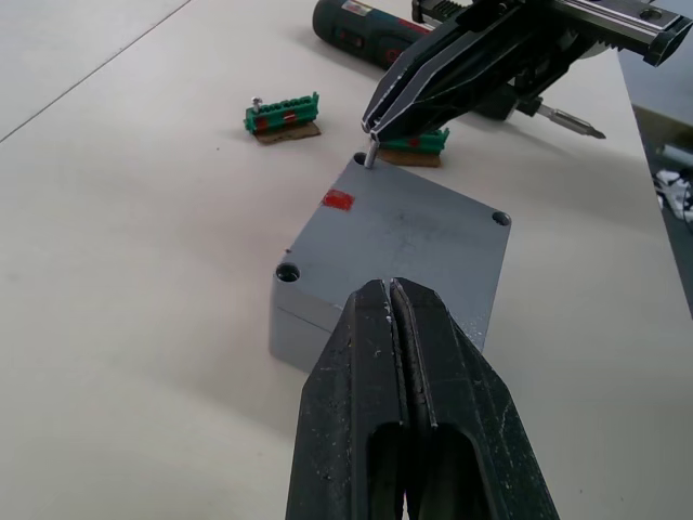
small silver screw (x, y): <370, 155>
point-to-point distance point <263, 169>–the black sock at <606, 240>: Can't see any black sock
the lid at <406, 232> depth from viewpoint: 0.153 meters
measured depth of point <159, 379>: 0.153 meters
